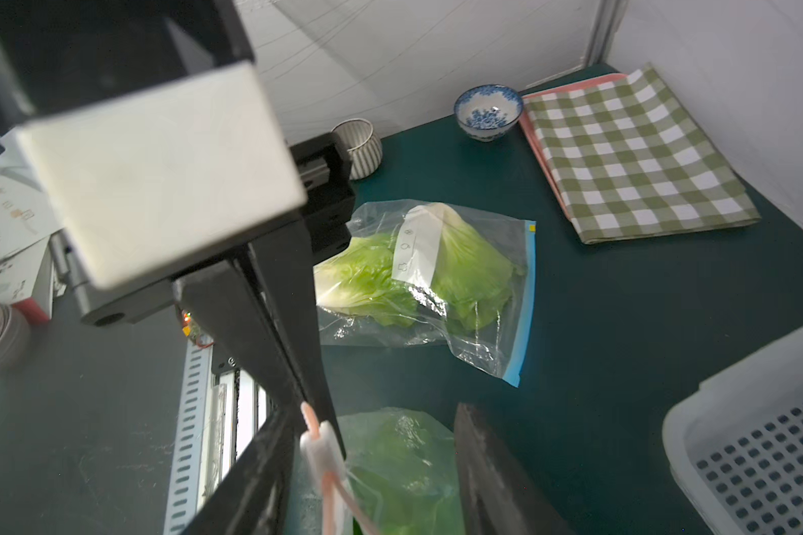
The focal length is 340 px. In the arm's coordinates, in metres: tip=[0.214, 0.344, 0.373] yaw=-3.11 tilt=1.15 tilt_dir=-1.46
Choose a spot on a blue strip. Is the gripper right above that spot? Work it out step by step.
Blue strip: at (523, 330)
Going straight down, the gripper lands at: (424, 504)
Offset right in the image ≈ 0.146 m
Offset up in the image ≈ 0.174 m
Image right, in the arm's axes = (cos(yaw), sin(yaw)) = (cos(-3.11), sin(-3.11)) = (-1.000, -0.032)
Image up, in the arm's axes = (-sin(yaw), cos(yaw)) = (0.032, -1.000)
Move = offset right · image right + offset up · image up = 0.146 · (-1.000, -0.032) + 0.174 · (0.032, -1.000) = (-0.140, -0.179) m
New position = tip + move = (0.214, 0.344) + (-0.140, -0.179) = (0.074, 0.165) m
Length of the move = √((-0.140)² + (-0.179)²) = 0.227 m
Lined up (within 0.02 m)? 0.227 ≥ 0.02, so no
